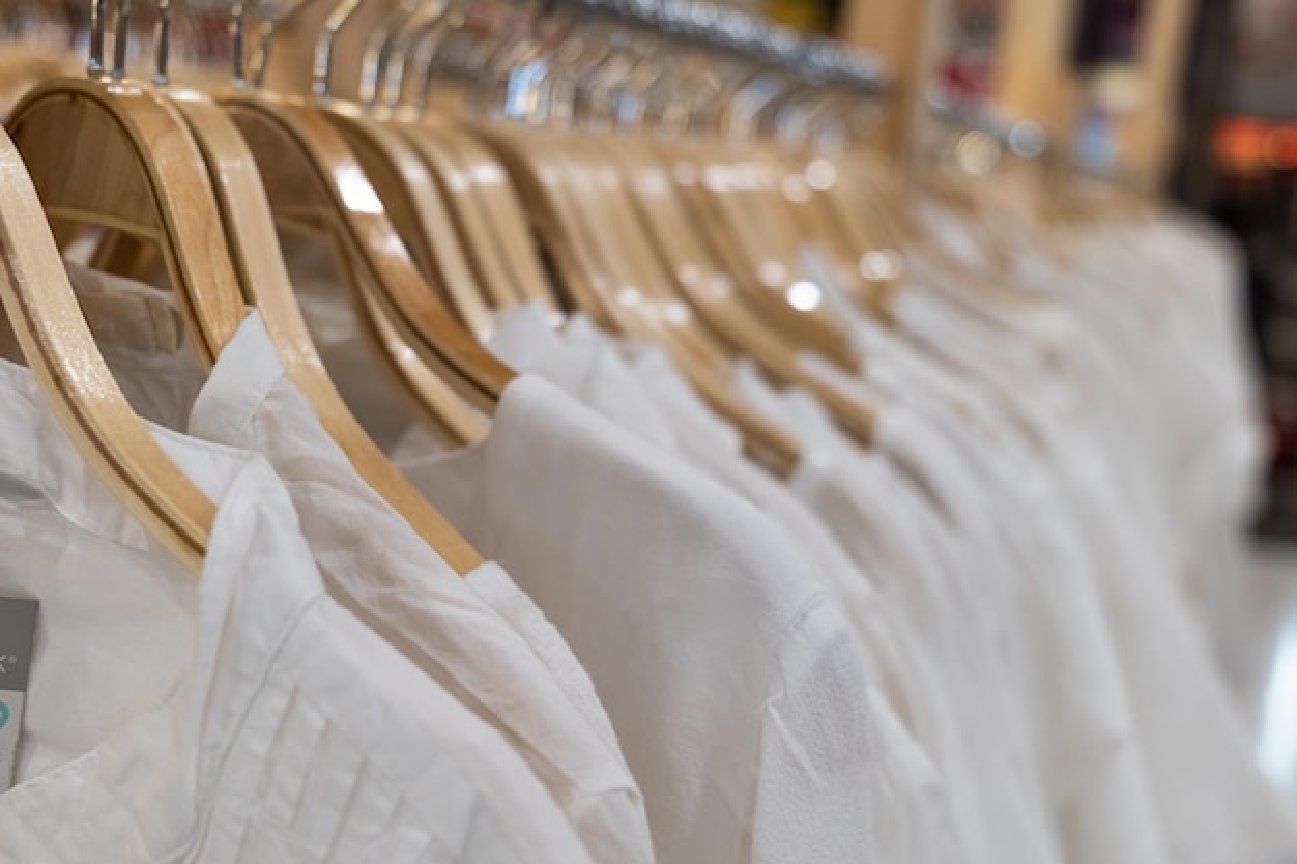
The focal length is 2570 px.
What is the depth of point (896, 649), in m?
0.926
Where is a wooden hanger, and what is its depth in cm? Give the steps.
Pixel: (295, 328)
Opposite edges: (175, 92), (460, 572)
Apparent size = sqrt((460 - 175)^2 + (572 - 92)^2) = 558 px
Physical size: about 17.0 cm
Depth = focal length * physical size / apparent size = 2570 * 17.0 / 558 = 78.3 cm
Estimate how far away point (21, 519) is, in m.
0.741
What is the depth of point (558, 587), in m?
0.808
